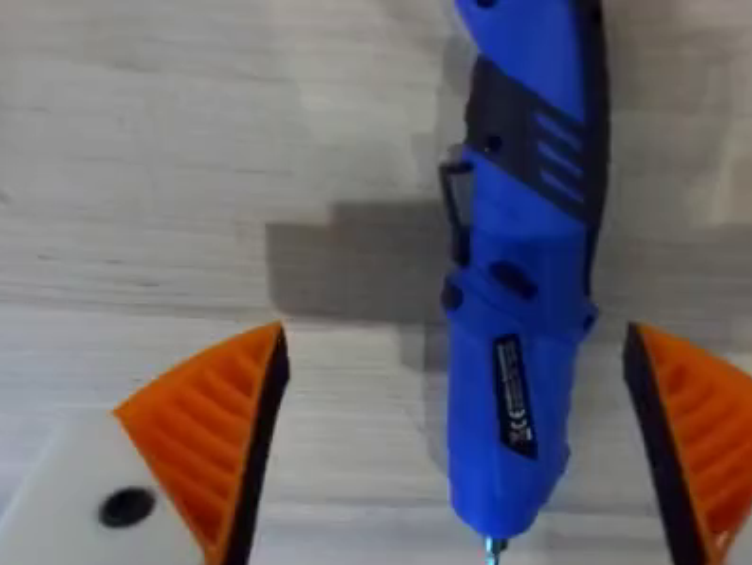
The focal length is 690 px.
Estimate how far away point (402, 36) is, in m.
0.227
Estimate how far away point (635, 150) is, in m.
0.246
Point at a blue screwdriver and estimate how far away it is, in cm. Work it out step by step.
Location: (525, 181)
Endpoints: (446, 284), (590, 284)
Span in pixels = 590 − 446 = 144 px
True span ≈ 4.8 cm
Depth = focal length × true span ÷ span in pixels = 690 × 4.8 ÷ 144 = 23.0 cm
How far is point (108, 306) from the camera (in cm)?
26.6
